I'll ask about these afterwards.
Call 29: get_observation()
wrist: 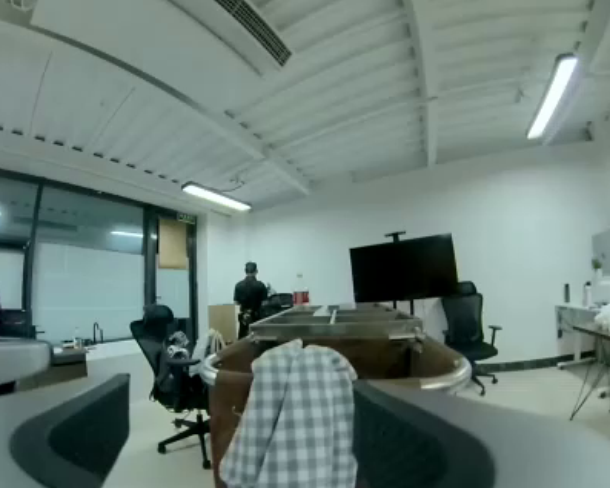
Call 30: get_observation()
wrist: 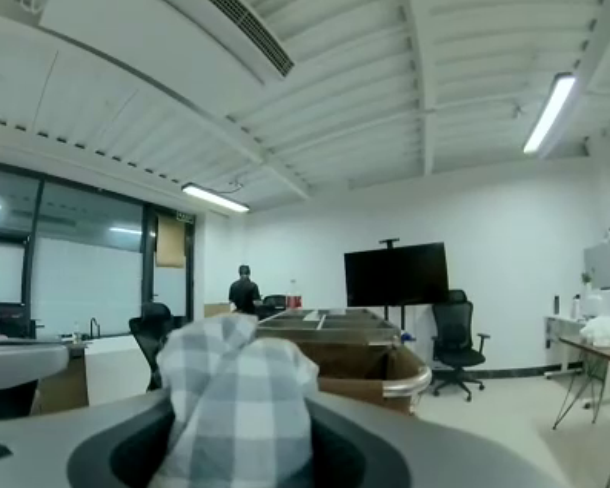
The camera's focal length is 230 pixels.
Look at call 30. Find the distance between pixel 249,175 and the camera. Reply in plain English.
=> Pixel 249,175 sits 10.6 feet from the camera.
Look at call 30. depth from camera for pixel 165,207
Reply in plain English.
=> The camera is separated from pixel 165,207 by 10.9 feet.
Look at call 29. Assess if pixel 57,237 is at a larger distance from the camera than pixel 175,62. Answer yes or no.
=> Yes.
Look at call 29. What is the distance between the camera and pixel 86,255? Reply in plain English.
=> Measured from the camera, pixel 86,255 is 6.9 feet away.
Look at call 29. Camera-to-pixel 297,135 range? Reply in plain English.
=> The camera is separated from pixel 297,135 by 8.5 feet.
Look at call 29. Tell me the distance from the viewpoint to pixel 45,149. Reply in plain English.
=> The camera is separated from pixel 45,149 by 4.8 feet.
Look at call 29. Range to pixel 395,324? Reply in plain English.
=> Pixel 395,324 appears at a camera distance of 1.8 feet.
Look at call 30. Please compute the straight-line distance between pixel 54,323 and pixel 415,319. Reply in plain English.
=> The Euclidean distance from pixel 54,323 to pixel 415,319 measures 14.7 feet.
